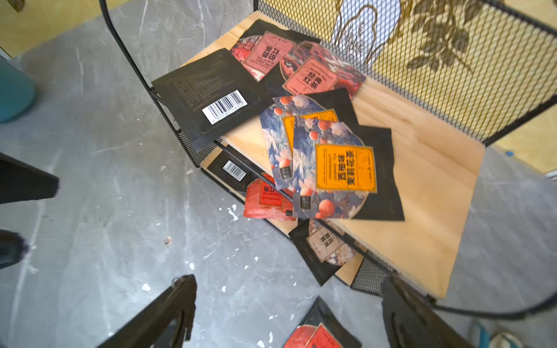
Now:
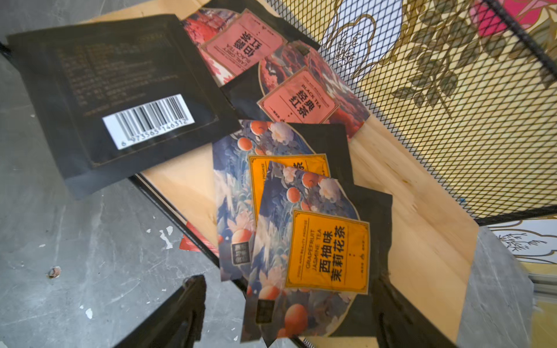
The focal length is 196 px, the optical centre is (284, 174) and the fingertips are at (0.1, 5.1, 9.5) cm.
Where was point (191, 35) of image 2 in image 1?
[236, 57]
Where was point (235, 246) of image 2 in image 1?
[282, 169]
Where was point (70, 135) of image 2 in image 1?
[189, 121]
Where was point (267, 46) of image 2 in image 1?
[283, 50]
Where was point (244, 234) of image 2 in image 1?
[286, 162]
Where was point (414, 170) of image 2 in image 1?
[413, 112]
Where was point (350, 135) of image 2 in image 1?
[351, 94]
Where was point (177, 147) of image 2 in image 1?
[240, 118]
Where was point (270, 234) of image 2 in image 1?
[301, 158]
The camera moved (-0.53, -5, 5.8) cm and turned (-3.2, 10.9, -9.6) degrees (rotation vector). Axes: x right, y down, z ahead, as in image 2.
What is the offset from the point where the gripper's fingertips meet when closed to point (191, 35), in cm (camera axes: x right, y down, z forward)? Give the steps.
Match in image 1: (236, 57)
Lens distortion: small
Corrected for the turn = (236, 57) rotated by (3.2, -10.9, 9.6) degrees = (215, 24)
Parallax in x = 215 - 191 = 24 px
Pixels from centre = 215 - 284 = -69 px
Depth = (focal length × move right - pixels from centre × move ahead) / parallax = (196 × (-0.53) - (-69) × 5.8) / 24 = (-103.88 - (-400.2)) / 24 = 296.32 / 24 = 12.3 cm
Right of the camera ≈ -5.9 cm
Down from the camera ≈ -8.2 cm
Offset = (right, down, depth) - fingertips = (-5.9, -8.2, 12.3) - (0.1, 5.1, 9.5) = (-6.0, -13.3, 2.8) cm
Between the fingers? no
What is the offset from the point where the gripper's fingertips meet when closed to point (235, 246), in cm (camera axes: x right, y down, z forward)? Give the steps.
Match in image 1: (282, 169)
Lens distortion: small
Corrected for the turn = (282, 169) rotated by (3.2, -10.9, 9.6) degrees = (246, 154)
Parallax in y = 154 - 246 = -92 px
Pixels from centre = 154 - 174 = -20 px
Depth = (focal length × move down - pixels from centre × move ahead) / parallax = (196 × (-5) - (-20) × 5.8) / (-92) = (-980 - (-116)) / (-92) = -864 / (-92) = 9.4 cm
Right of the camera ≈ -2.3 cm
Down from the camera ≈ 3.2 cm
Offset = (right, down, depth) - fingertips = (-2.3, 3.2, 9.4) - (0.1, 5.1, 9.5) = (-2.4, -1.9, -0.1) cm
Between the fingers? maybe
